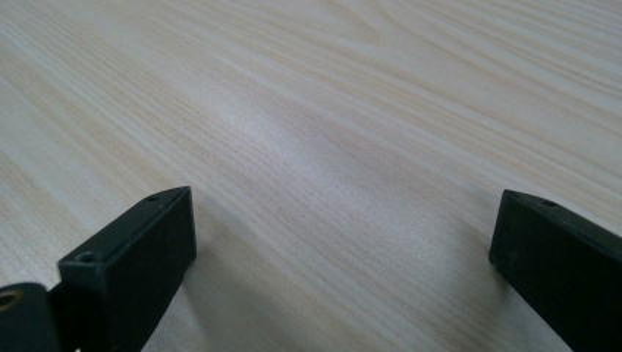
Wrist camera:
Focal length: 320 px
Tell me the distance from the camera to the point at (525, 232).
~0.073 meters
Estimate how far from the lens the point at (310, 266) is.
~0.097 meters
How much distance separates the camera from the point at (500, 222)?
~0.081 meters
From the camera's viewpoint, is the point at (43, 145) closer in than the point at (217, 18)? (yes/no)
yes
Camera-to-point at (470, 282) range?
~0.094 meters
